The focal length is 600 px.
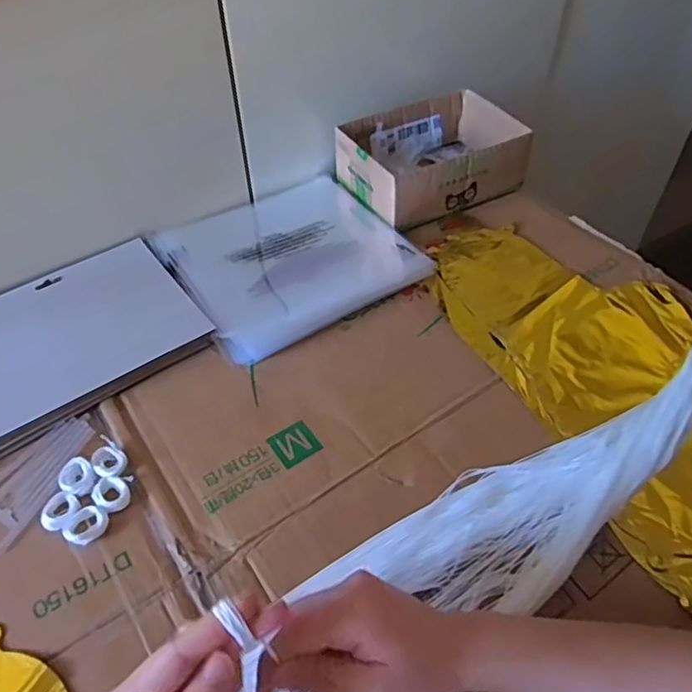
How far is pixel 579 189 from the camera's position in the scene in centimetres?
162.5

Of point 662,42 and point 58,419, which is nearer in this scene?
point 58,419

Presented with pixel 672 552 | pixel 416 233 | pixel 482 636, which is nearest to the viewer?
pixel 482 636

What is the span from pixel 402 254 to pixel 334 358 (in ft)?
0.465

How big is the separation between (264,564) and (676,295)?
47.0 centimetres

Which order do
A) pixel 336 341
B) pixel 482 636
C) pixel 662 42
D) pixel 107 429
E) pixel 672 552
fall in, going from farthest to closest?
pixel 662 42
pixel 336 341
pixel 107 429
pixel 672 552
pixel 482 636

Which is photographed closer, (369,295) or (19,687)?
(19,687)

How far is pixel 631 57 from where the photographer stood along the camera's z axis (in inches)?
51.21

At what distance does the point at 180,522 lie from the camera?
0.435 meters

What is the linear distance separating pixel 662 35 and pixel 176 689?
1.422 m

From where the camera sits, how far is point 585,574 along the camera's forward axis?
1.369ft

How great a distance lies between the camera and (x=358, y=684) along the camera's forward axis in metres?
0.294

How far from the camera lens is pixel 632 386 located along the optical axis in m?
0.518

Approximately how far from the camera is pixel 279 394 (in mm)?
510

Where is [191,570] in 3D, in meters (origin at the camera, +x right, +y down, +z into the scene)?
(-0.105, 0.153, 0.412)

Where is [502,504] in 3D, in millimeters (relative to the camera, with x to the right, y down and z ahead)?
(113, 114, 432)

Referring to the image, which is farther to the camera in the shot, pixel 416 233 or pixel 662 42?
pixel 662 42

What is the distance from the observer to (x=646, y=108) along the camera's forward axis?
1.351 meters

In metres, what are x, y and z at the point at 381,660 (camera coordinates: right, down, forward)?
(0.017, 0.154, 0.296)

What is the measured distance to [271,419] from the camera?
49.3 cm

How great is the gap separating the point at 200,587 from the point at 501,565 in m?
0.205

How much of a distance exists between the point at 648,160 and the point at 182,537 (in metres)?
1.449

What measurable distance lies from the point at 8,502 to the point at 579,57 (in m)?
1.446
